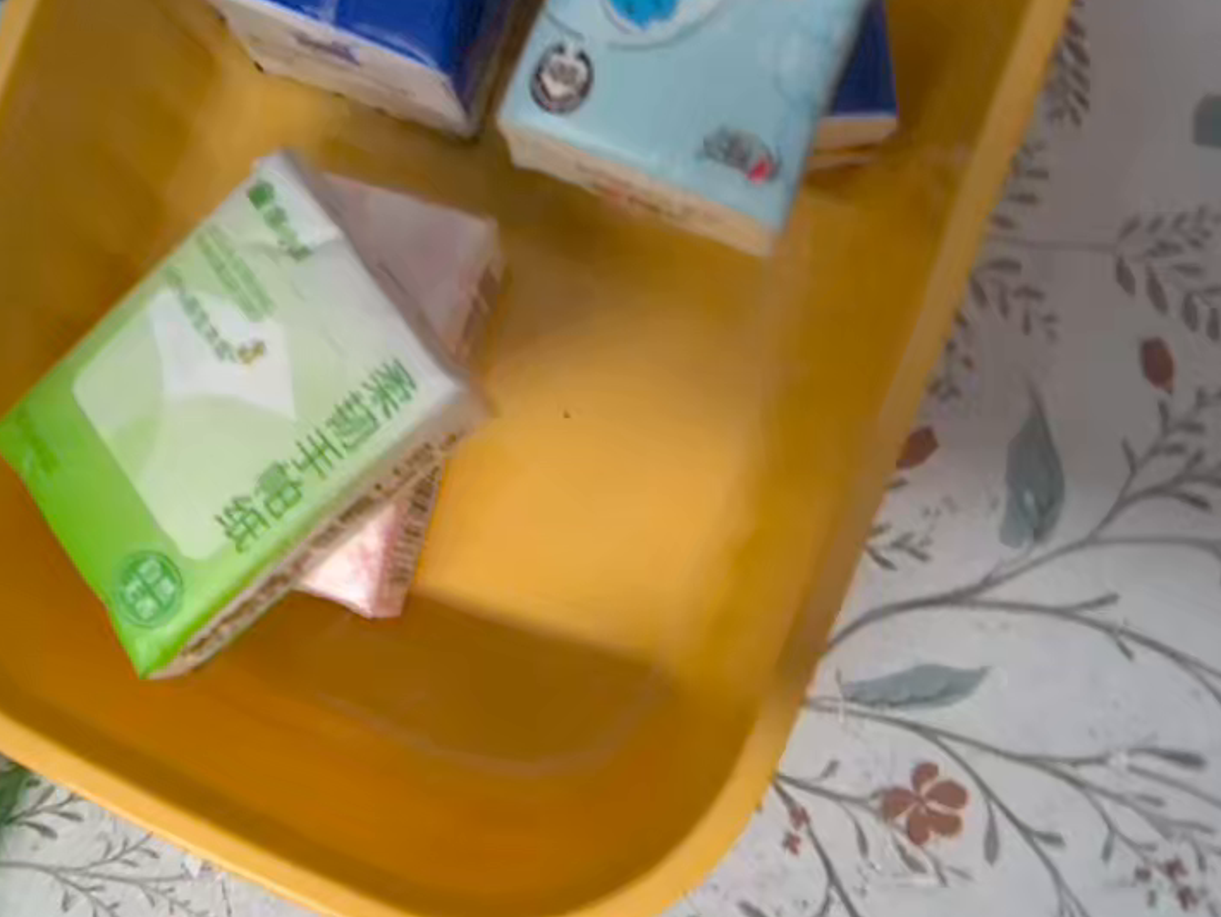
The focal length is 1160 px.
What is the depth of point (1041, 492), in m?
0.241
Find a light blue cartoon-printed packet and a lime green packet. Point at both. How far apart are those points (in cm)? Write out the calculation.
Light blue cartoon-printed packet: pixel (681, 64), depth ~ 19.3 cm
Lime green packet: pixel (257, 393), depth ~ 19.6 cm
Gap across the image ~ 8.7 cm
Depth gap = 19.6 - 19.3 = 0.3 cm
Distance = sqrt(gap across the image**2 + depth gap**2) = sqrt(8.7**2 + 0.3**2) = 8.7 cm
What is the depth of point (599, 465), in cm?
24.7
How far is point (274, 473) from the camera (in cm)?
19.5
